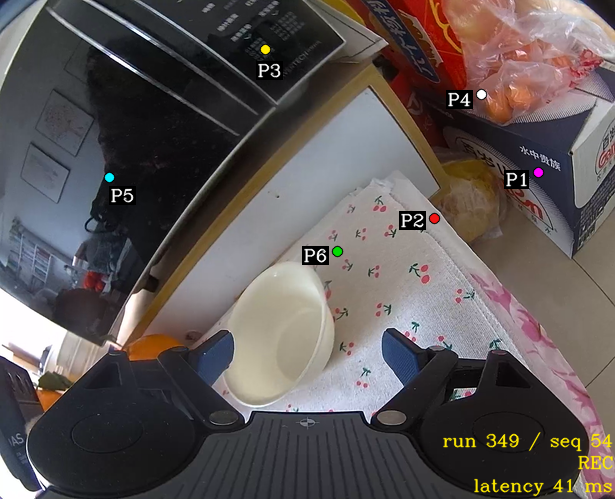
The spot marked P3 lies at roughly 15.5 cm from the camera.
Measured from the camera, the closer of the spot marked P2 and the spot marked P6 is the spot marked P2.
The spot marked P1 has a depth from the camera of 26.1 cm.
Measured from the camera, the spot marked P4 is 26.0 cm away.
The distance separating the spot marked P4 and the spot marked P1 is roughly 12.2 cm.
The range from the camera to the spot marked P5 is 18.8 cm.
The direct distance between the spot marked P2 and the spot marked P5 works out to 26.0 cm.
